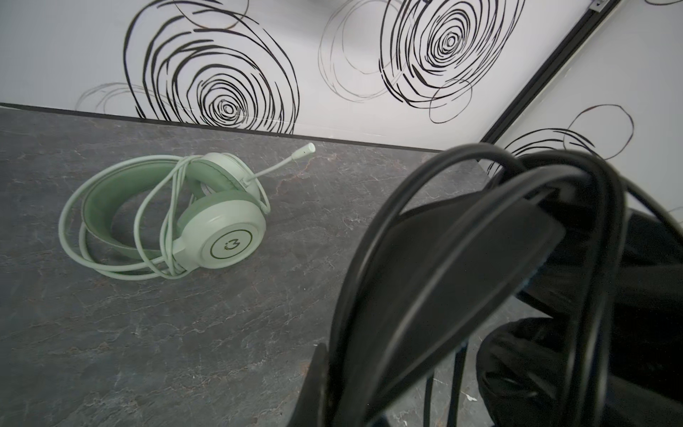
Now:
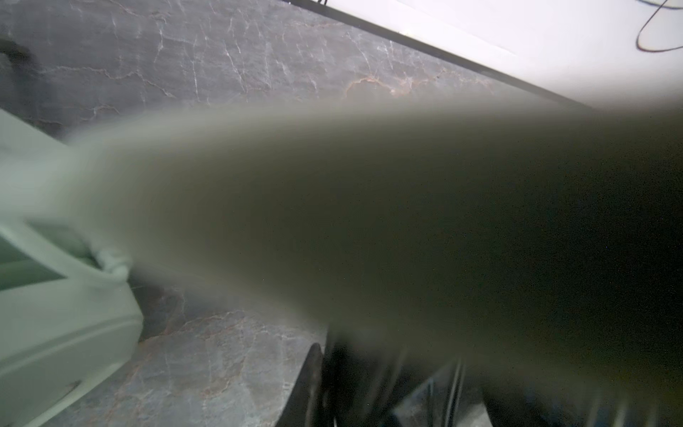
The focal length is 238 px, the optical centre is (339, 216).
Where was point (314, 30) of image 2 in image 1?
[291, 144]
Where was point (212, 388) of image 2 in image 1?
[283, 255]
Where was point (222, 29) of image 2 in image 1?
[257, 150]
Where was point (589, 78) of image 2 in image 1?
[423, 138]
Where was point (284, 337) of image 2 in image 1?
[304, 241]
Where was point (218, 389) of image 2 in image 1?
[285, 256]
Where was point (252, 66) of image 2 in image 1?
[271, 160]
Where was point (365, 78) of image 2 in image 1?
[315, 156]
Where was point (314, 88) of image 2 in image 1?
[296, 163]
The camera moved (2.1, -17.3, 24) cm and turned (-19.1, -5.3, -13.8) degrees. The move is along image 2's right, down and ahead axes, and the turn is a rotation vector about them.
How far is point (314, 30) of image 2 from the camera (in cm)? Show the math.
In image 1: (291, 144)
Lens distortion: small, but non-square pixels can throw off triangulation
Depth by eye ~ 21.9 cm
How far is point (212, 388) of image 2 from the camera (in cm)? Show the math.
In image 1: (283, 255)
Lens distortion: small, but non-square pixels can throw off triangulation
Depth by eye ~ 13.2 cm
